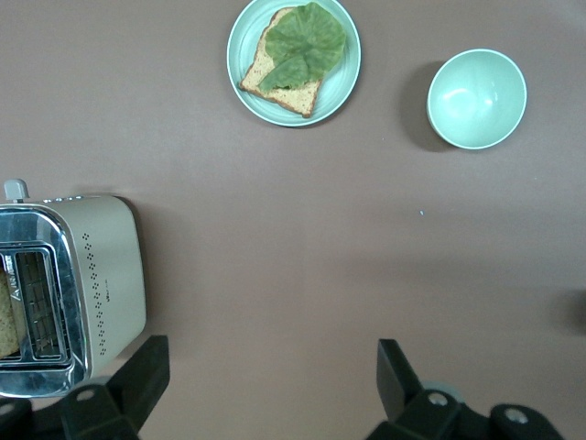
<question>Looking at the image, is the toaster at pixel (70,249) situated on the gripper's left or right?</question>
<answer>It's left for the toaster at pixel (70,249).</answer>
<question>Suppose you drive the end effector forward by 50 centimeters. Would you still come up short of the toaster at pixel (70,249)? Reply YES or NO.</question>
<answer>NO</answer>
